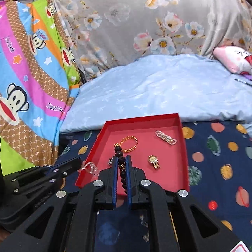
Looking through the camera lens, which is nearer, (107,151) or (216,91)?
(107,151)

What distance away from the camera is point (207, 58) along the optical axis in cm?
71.9

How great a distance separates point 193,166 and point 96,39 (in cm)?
114.2

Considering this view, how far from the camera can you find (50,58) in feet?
2.086

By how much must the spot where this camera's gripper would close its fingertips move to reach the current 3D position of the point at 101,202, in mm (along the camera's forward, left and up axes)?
(-67, 12, -5)

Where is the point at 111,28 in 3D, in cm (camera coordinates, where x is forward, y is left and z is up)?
(76.1, 11.7, 82.5)

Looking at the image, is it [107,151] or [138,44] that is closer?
[107,151]

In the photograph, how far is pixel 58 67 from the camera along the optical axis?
0.688m

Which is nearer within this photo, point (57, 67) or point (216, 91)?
point (216, 91)

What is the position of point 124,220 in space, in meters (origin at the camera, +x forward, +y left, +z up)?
(0.189, 0.002, -0.193)

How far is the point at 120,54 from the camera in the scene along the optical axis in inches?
37.71

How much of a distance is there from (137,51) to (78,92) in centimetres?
62.7

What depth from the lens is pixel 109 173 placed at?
91mm

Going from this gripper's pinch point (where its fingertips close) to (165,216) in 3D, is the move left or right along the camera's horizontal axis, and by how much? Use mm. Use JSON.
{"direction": "right", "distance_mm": 23}

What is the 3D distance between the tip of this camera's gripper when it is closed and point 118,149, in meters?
0.017

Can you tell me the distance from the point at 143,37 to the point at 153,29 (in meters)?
0.120

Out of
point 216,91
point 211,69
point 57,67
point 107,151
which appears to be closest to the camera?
point 107,151

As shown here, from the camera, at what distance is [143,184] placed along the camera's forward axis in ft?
0.242

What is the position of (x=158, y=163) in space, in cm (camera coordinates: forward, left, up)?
(26.6, -7.7, -8.8)

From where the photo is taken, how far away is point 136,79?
2.347ft

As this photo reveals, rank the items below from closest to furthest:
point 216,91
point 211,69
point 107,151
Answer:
point 107,151 < point 216,91 < point 211,69

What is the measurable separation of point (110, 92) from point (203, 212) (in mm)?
640

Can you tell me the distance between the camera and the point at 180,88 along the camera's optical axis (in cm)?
48.2

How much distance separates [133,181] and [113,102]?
0.481 meters

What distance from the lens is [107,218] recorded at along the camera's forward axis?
200 millimetres

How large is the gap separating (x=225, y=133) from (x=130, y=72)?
2.554ft

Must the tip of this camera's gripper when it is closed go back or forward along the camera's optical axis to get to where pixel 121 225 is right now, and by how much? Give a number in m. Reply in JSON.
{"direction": "forward", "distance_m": 0.055}
